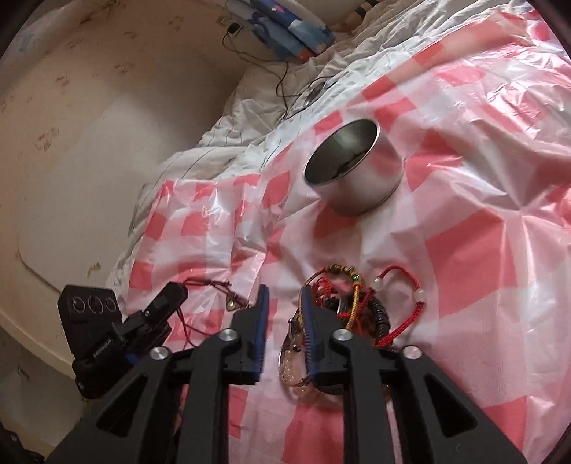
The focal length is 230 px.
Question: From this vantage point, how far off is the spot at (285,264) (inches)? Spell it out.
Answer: eleven inches

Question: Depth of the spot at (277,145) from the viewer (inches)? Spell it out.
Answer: twenty-three inches

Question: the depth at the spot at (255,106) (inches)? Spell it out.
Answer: twenty-nine inches

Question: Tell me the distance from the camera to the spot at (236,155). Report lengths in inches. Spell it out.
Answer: twenty-six inches

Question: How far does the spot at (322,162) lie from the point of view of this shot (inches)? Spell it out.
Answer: ten inches

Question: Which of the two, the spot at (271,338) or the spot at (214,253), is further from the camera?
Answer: the spot at (214,253)

